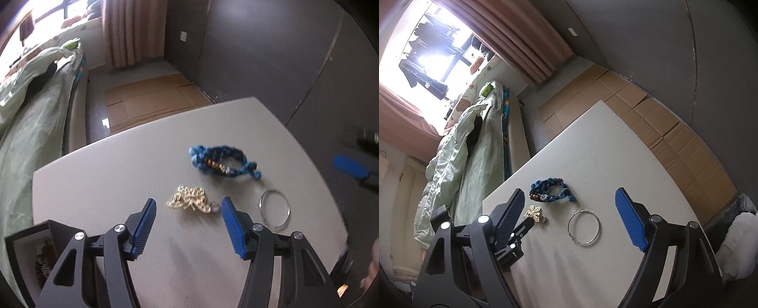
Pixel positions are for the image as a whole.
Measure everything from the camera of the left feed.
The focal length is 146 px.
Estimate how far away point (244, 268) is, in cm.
11.5
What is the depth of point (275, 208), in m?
0.153
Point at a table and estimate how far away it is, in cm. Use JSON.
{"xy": [99, 180], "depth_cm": 14.6}
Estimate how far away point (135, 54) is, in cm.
105.9
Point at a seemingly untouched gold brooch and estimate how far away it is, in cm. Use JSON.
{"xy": [190, 201], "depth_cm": 14.4}
